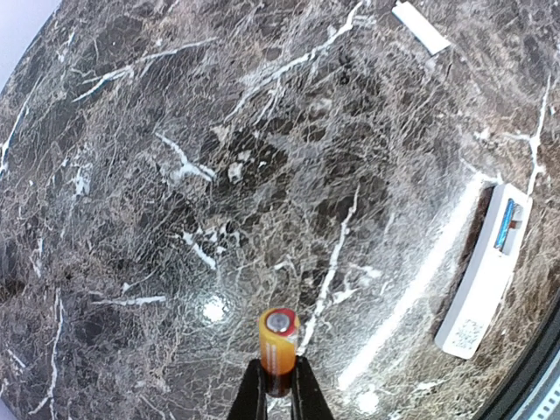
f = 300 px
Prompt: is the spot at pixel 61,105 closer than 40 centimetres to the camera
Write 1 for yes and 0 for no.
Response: 1

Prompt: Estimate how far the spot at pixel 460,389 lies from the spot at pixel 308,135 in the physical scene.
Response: 27.4 centimetres

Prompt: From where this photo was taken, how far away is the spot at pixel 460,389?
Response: 21.0 centimetres

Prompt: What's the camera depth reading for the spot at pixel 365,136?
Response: 23.0 centimetres

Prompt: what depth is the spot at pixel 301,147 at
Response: 23.5 centimetres

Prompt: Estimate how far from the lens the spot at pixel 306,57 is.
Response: 23.8 centimetres

